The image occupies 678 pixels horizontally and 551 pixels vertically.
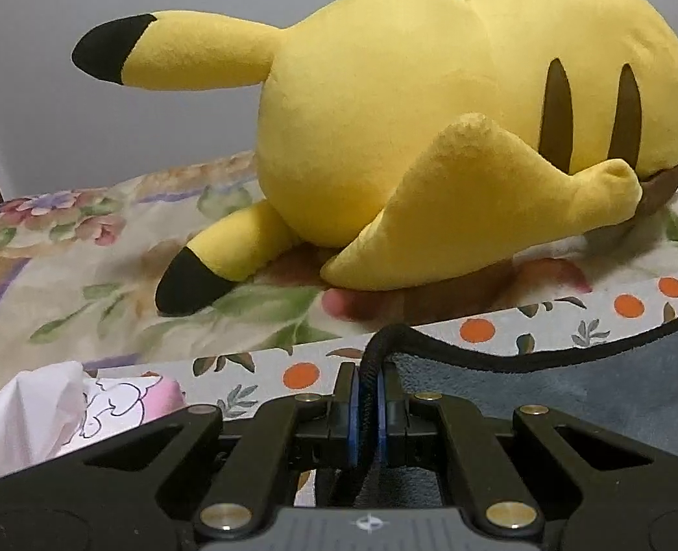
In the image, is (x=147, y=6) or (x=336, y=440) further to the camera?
(x=147, y=6)

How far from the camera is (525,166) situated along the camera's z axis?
24.7 centimetres

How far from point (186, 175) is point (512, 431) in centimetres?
63.7

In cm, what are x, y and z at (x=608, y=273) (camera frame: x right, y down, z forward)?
(21.3, 0.0, 34.3)

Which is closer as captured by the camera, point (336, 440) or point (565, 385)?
point (336, 440)

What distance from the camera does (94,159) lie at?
1.387 meters

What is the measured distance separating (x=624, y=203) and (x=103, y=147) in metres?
1.481

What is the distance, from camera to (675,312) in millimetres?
248

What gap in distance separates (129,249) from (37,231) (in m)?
0.165

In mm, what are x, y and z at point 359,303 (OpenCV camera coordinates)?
(14, 20, 343)

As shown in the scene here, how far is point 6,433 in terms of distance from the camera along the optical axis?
130 millimetres

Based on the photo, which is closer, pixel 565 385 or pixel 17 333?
pixel 565 385

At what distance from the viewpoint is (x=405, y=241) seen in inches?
11.11

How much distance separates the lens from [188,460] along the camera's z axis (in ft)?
0.253

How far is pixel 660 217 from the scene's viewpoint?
376 mm

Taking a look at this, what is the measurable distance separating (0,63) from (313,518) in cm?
173.4

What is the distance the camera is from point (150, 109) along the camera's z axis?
4.337 feet
